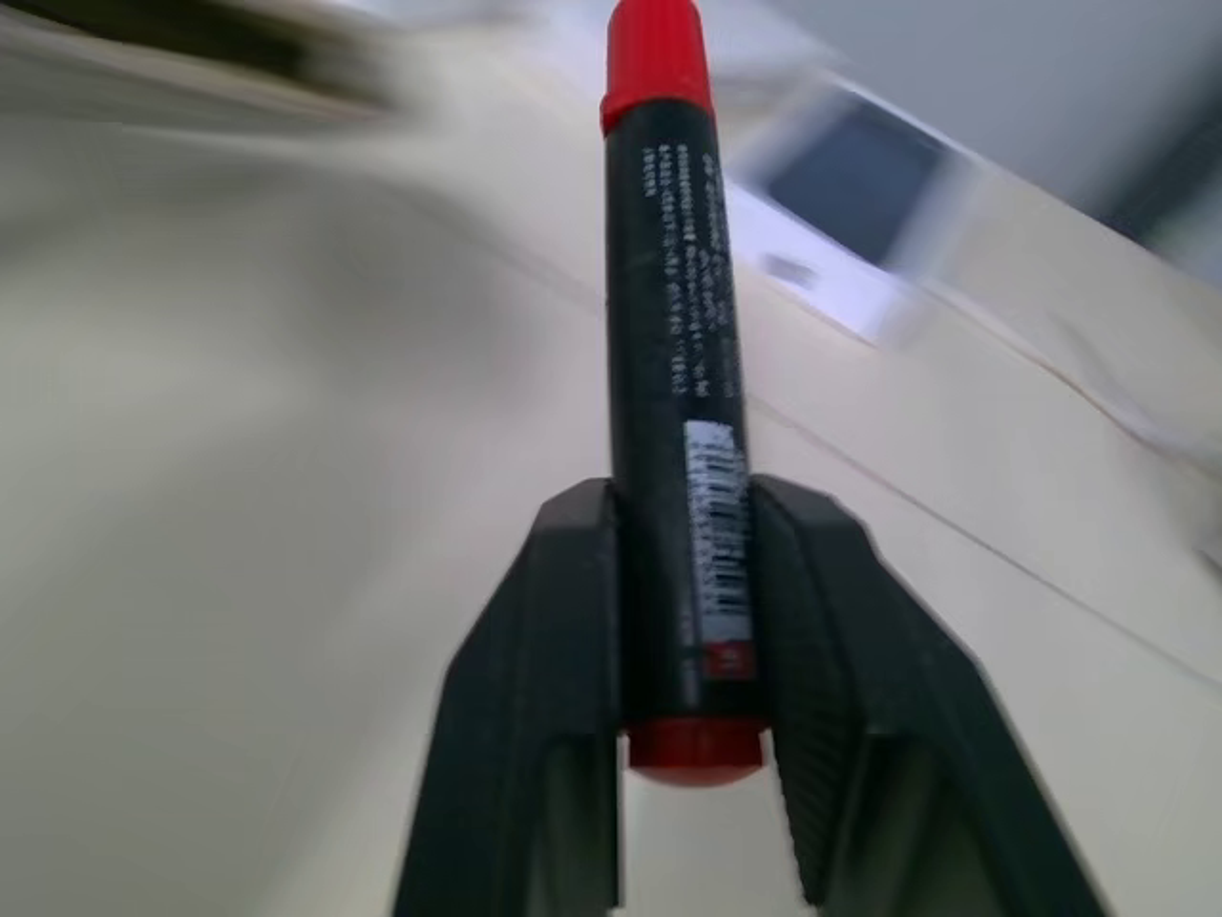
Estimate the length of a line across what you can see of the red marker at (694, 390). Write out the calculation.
Physical span ≈ 1.6 cm
Edges: (609, 395), (741, 388)
Span in the image = √((741 − 609)² + (395 − 388)²) = 132 px
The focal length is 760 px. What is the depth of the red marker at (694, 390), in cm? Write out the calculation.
Depth = focal length × physical span ÷ span in the image = 760 × 1.6 ÷ 132 = 9.2 cm
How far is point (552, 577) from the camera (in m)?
0.070
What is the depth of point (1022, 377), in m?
0.336
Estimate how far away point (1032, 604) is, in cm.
23.7
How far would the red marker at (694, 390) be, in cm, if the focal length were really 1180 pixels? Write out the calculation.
Depth = focal length × physical span ÷ span in the image = 1180 × 1.6 ÷ 132 = 14.3 cm
